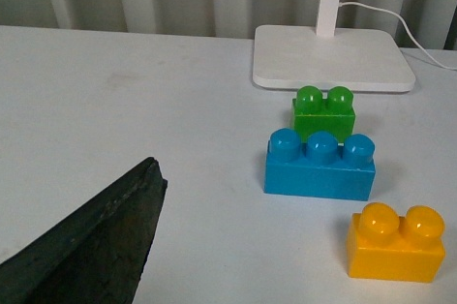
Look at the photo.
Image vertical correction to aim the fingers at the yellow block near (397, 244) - down
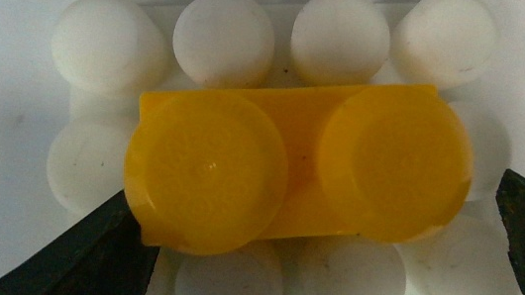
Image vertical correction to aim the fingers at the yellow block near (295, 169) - up
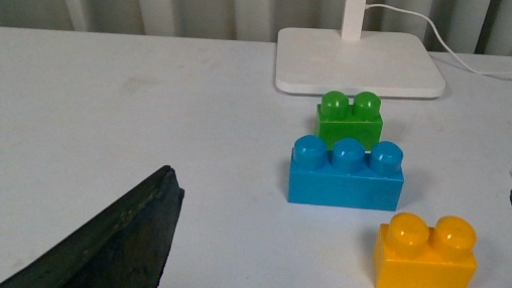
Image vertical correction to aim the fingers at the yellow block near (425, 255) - down
